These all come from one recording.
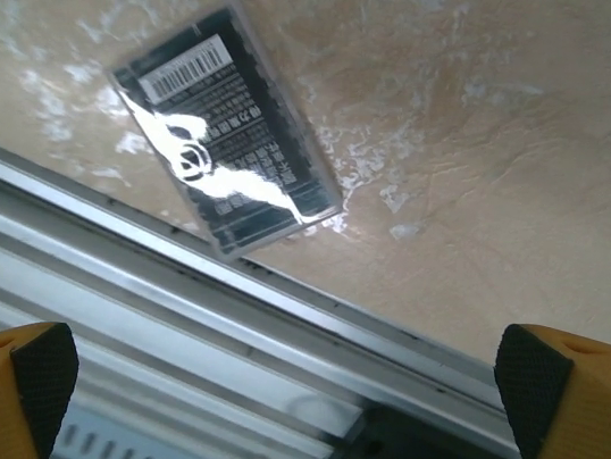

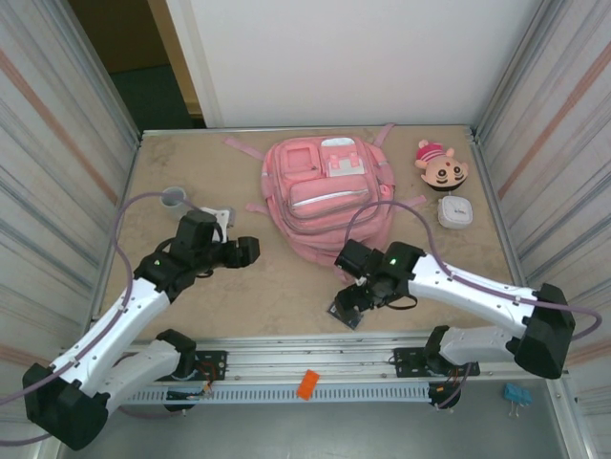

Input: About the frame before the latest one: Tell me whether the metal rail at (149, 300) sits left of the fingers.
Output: yes
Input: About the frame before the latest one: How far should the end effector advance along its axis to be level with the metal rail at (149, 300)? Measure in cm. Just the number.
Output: 9.3
